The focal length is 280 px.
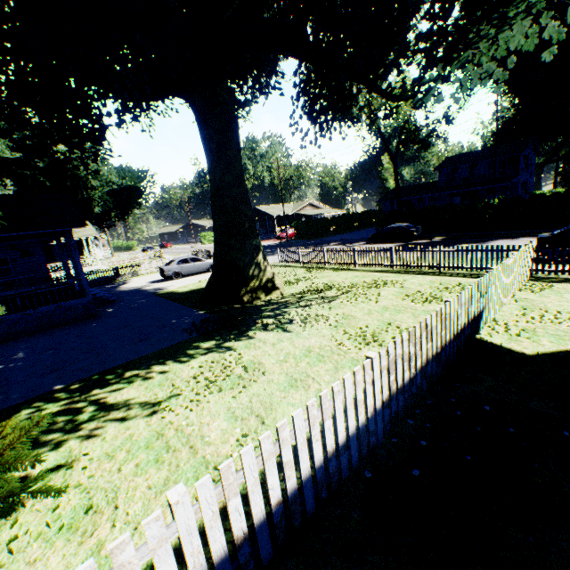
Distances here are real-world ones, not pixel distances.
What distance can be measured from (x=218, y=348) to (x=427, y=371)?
5753mm

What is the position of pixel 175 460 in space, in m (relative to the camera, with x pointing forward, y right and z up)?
(4.64, -1.79, -2.85)

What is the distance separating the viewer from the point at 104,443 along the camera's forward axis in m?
5.25

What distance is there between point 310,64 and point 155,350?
1241 cm

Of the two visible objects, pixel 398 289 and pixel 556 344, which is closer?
pixel 556 344

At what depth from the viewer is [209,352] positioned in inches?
336

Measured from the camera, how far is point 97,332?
11.8 m

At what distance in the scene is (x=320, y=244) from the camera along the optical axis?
3478 cm

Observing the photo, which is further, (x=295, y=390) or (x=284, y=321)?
(x=284, y=321)

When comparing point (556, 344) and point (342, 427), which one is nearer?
point (342, 427)

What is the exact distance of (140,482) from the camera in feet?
14.1

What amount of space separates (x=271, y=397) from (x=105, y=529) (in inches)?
124

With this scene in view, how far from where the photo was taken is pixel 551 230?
21984 mm

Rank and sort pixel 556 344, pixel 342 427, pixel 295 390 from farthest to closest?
1. pixel 556 344
2. pixel 295 390
3. pixel 342 427

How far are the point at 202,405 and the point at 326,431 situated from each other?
3.43 metres

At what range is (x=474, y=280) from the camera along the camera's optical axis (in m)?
12.2

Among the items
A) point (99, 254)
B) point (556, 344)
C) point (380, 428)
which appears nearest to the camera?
point (380, 428)

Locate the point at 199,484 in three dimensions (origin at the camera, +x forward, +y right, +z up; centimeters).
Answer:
(239, -72, -167)

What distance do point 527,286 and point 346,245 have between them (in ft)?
67.2

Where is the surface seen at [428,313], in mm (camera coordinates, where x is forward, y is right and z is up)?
(9289, 4688, -914)

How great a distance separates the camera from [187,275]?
24.1 m

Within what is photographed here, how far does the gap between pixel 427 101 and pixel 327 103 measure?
459 centimetres

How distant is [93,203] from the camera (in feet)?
119
